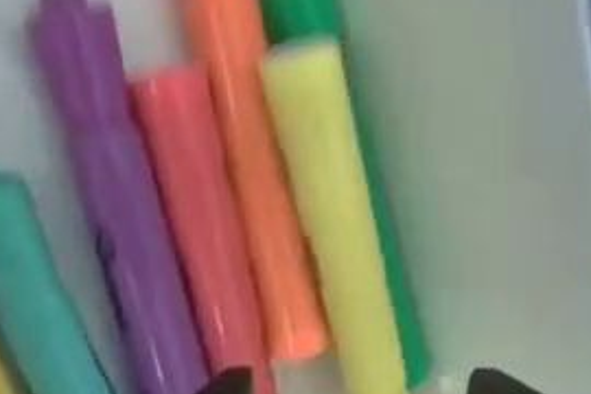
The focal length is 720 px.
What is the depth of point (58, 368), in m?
0.150
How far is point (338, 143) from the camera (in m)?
0.167
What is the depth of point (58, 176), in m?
0.161
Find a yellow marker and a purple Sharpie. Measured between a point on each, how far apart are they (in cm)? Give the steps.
Yellow marker: pixel (305, 77), depth ≈ 16.1 cm
Purple Sharpie: pixel (75, 47), depth ≈ 14.8 cm
Gap in the image plane ≈ 4.8 cm
Depth gap = 16.1 − 14.8 = 1.3 cm
Total distance = √(gap in the image plane² + depth gap²) = √(4.8² + 1.3²) = 5.0 cm
